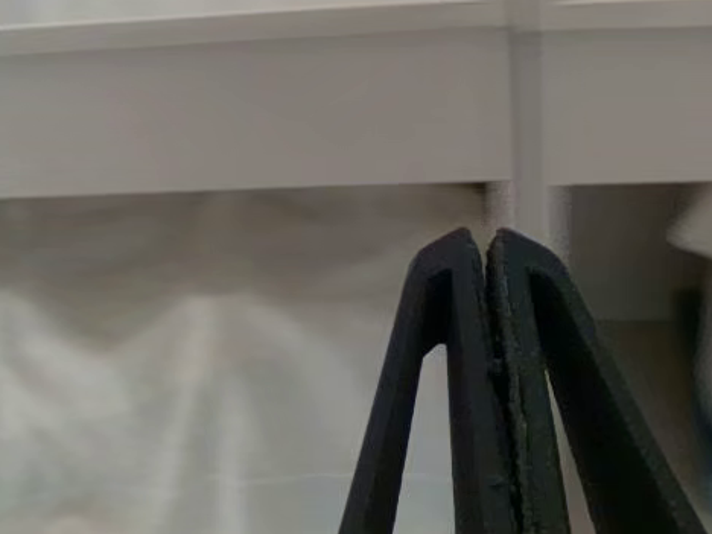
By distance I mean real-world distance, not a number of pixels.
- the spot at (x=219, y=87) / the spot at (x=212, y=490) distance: 15.3 in
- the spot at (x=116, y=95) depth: 20.7 in
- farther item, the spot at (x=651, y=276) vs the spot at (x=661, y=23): the spot at (x=651, y=276)
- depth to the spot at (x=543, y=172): 20.7 in
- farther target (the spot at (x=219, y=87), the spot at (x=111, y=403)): the spot at (x=111, y=403)
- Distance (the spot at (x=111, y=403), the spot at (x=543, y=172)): 17.0 in
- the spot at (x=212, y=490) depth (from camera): 31.0 in
